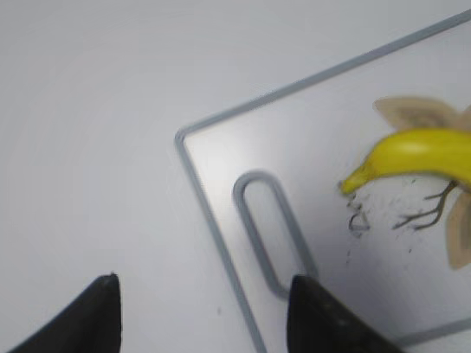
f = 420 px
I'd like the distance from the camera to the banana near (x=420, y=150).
The depth is 0.293m.
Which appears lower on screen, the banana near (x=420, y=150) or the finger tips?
The finger tips are lower in the image.
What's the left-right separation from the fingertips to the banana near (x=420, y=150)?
About 0.150m right, I think.
